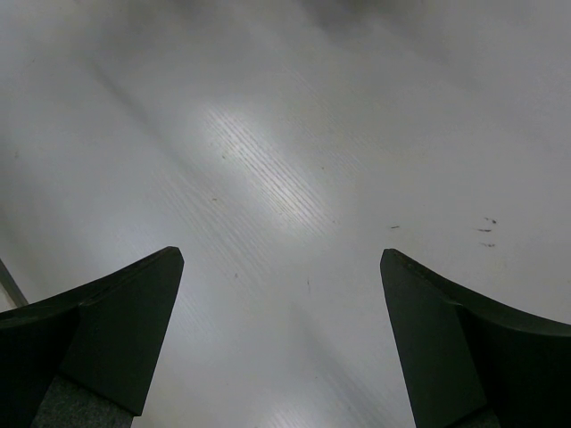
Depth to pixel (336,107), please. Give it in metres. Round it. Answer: Approx. 0.36 m.
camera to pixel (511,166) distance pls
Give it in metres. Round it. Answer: Approx. 0.32 m.
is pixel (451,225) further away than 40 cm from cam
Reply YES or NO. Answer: NO.
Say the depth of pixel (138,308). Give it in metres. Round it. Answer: Approx. 0.11 m.
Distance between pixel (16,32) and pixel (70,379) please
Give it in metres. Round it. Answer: Approx. 0.54 m.
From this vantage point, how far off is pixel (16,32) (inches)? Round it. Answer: Approx. 17 in.
